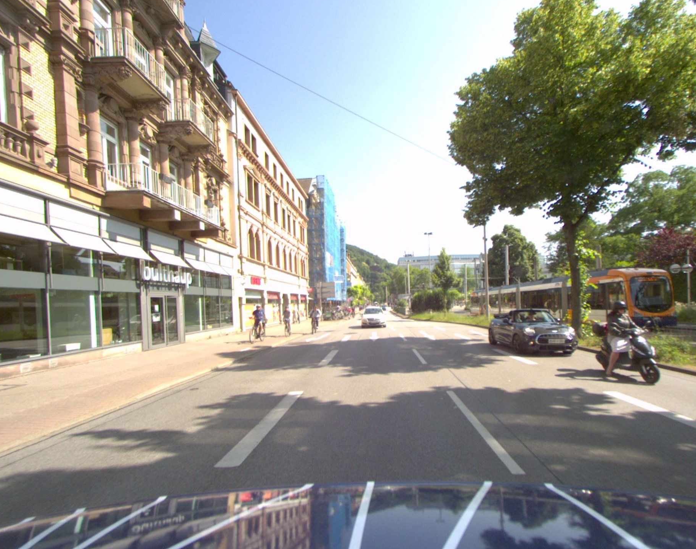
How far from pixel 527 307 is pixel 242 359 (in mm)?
25544

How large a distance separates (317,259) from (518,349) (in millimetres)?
41827

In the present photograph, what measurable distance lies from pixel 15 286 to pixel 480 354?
41.9 feet

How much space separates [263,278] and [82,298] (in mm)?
16684

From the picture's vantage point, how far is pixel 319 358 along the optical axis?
11388 mm

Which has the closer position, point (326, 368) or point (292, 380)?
point (292, 380)

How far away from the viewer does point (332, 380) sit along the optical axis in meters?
7.85

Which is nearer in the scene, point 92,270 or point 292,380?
point 292,380

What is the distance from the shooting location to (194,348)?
48.8 feet

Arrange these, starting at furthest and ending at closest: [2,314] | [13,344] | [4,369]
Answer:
[2,314]
[13,344]
[4,369]

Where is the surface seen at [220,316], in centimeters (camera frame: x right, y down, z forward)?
(-700, 238, 1975)

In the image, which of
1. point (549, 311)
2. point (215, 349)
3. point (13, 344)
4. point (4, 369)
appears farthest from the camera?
point (549, 311)

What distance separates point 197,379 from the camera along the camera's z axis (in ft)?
28.8

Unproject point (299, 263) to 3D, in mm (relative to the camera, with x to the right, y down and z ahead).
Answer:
(-5352, -1122, 40607)

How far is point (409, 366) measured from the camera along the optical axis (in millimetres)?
9089

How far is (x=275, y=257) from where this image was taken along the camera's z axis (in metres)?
31.5

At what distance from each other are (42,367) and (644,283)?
23.6m

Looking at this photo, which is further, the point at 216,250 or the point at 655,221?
the point at 655,221

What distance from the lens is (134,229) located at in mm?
13299

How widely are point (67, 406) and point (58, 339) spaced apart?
6085 millimetres

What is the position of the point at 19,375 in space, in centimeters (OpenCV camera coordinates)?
(-799, 251, 887)

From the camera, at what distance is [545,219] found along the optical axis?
39.6 feet

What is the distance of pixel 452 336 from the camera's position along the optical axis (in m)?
16.5
